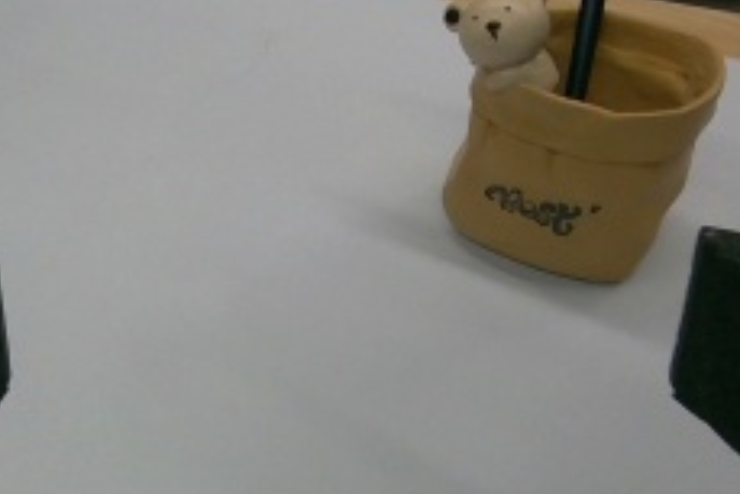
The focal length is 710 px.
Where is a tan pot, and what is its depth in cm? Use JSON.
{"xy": [567, 175], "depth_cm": 23.0}
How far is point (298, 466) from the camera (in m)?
0.216
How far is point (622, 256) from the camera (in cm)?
24.6
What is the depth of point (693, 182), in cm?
29.4
